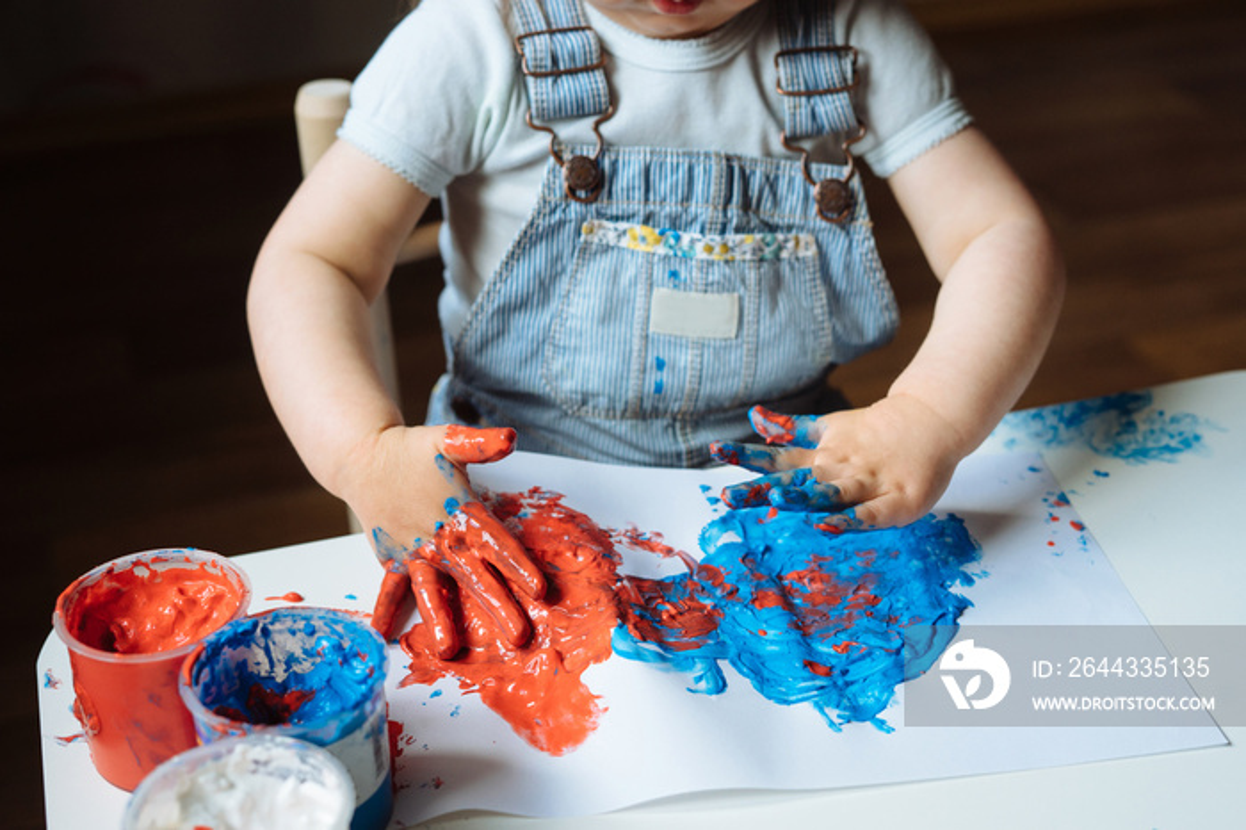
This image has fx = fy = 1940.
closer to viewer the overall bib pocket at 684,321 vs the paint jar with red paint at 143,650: paint jar with red paint
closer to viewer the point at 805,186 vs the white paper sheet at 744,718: white paper sheet at 744,718
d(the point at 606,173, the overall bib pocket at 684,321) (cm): 7.1
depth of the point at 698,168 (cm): 78.2
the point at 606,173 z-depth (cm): 77.5
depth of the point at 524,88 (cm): 76.5
